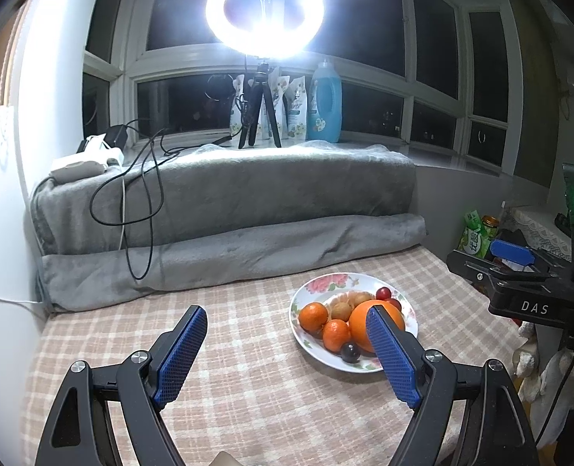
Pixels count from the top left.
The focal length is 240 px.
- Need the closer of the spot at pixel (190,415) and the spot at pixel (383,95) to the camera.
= spot at pixel (190,415)
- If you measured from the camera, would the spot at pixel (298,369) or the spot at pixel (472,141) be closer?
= spot at pixel (298,369)
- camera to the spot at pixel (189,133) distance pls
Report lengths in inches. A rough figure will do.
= 39
